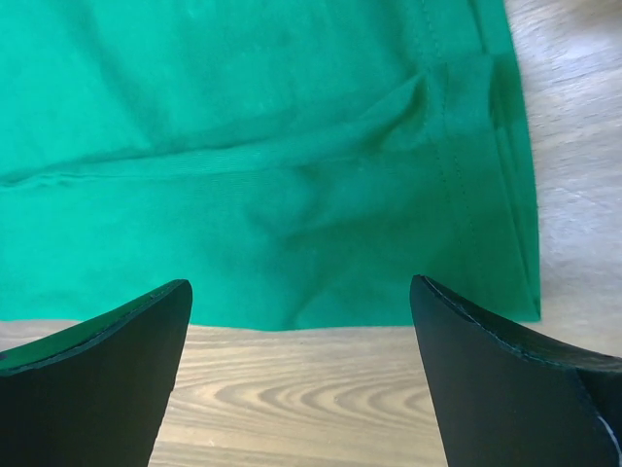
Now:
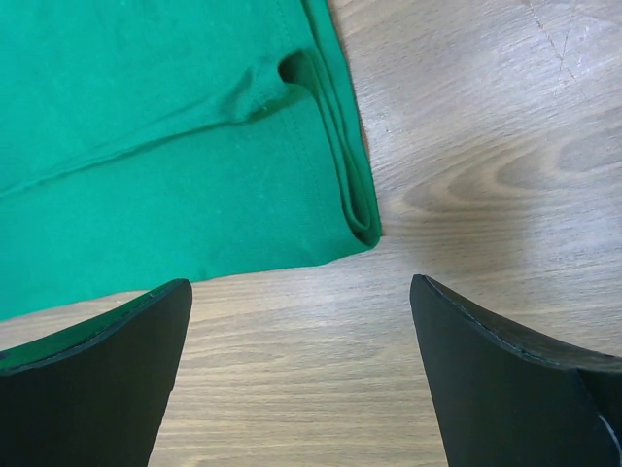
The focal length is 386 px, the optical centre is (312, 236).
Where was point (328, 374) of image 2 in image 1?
out of view
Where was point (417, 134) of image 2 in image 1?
hidden
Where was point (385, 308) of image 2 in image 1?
out of view
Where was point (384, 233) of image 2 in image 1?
hidden
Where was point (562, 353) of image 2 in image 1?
on the gripper
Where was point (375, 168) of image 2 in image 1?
hidden
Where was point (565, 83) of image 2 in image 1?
out of view
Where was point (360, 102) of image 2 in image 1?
hidden
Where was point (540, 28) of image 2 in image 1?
out of view
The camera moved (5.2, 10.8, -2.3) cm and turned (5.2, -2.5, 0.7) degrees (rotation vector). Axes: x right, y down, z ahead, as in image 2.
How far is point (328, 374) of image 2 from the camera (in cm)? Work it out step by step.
Match in image 1: out of view, so can't triangulate
Estimated depth ≈ 23.1 cm
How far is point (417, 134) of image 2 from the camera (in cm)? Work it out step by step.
Match in image 1: hidden, so can't triangulate
Estimated depth ≈ 17.8 cm
